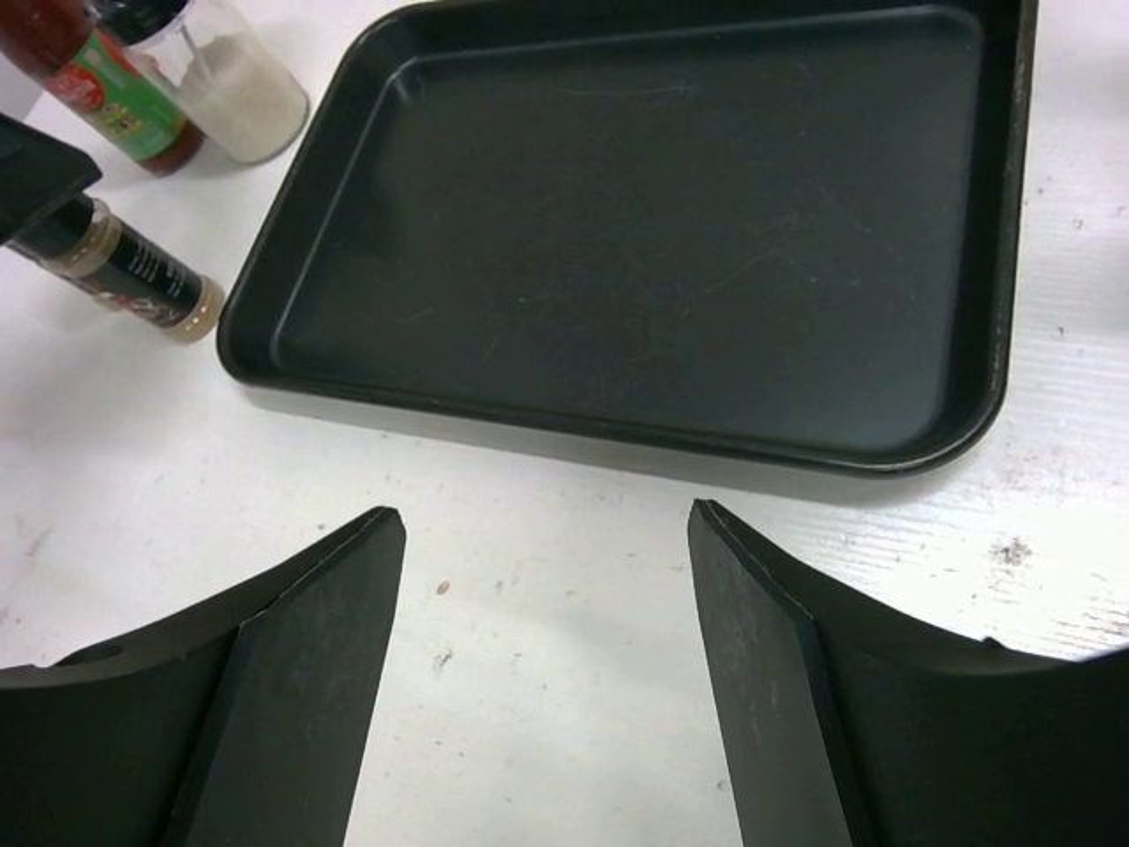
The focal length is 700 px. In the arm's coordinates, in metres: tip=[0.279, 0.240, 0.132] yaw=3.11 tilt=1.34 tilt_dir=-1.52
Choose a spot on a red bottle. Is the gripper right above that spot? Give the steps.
Red bottle: pixel (53, 39)
Spot straight below the gripper: (665, 615)
Gap right in the picture ≈ -0.292 m
Gap up in the picture ≈ 0.313 m
Picture right, in the arm's axes = (cos(yaw), sin(yaw)) = (cos(3.11), sin(3.11)) = (-1.000, 0.032)
Picture up, in the arm's axes = (-sin(yaw), cos(yaw)) = (-0.032, -1.000)
Move = gap right × picture right + gap up × picture up = -0.292 × (-1.000, 0.032) + 0.313 × (-0.032, -1.000) = (0.282, -0.322) m
Target = tip + move = (0.279, 0.240) + (0.282, -0.322) = (0.561, -0.082) m
Length of the move = √(0.282² + (-0.322)²) = 0.428 m
Lined up (within 0.02 m)? 0.428 ≥ 0.02, so no
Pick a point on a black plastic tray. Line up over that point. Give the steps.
Black plastic tray: pixel (715, 228)
Spot straight below the gripper: (665, 615)
Gap right in the picture ≈ 0.035 m
Gap up in the picture ≈ 0.158 m
Picture right, in the arm's axes = (cos(yaw), sin(yaw)) = (cos(3.11), sin(3.11)) = (-1.000, 0.032)
Picture up, in the arm's axes = (-sin(yaw), cos(yaw)) = (-0.032, -1.000)
Move = gap right × picture right + gap up × picture up = 0.035 × (-1.000, 0.032) + 0.158 × (-0.032, -1.000) = (-0.040, -0.157) m
Target = tip + move = (0.279, 0.240) + (-0.040, -0.157) = (0.239, 0.083) m
Length of the move = √((-0.040)² + (-0.157)²) = 0.162 m
Lined up before moving (within 0.02 m)? 0.162 ≥ 0.02, so no
